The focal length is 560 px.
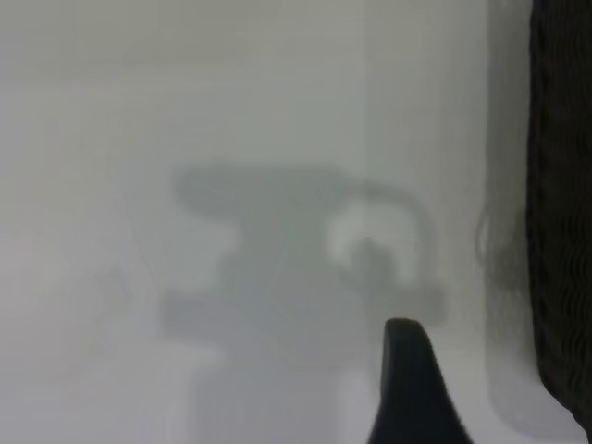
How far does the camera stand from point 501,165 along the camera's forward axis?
33.7cm

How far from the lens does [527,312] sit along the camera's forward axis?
0.336m

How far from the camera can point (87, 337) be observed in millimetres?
327

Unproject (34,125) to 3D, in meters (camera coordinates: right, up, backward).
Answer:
(-0.153, 0.059, -0.328)

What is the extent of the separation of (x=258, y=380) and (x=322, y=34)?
0.206 metres

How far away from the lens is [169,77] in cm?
33.1

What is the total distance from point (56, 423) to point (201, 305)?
0.343ft

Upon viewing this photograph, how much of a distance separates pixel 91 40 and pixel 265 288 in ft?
0.576

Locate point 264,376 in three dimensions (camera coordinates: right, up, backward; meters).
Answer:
(-0.022, -0.086, -0.330)

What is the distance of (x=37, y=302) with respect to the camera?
0.326 meters

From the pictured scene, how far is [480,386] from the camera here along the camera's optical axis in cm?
33.5

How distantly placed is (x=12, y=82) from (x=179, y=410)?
0.212 meters

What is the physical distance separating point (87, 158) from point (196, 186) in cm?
6.4

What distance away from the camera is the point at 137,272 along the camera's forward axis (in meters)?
0.328

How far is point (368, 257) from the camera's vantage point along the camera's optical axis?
333 mm

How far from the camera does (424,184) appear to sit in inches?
13.20

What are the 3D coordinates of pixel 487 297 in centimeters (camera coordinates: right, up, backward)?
(10.9, -4.1, -33.6)

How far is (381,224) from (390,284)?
3.6 cm
